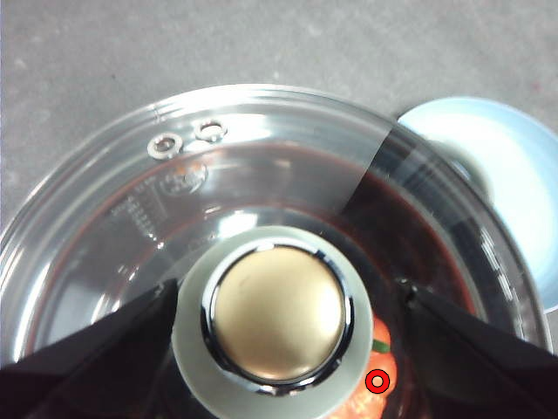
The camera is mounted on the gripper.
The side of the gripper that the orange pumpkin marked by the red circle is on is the right.
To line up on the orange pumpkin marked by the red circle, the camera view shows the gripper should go down.
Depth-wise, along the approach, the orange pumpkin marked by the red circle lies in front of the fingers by 1.8 inches.
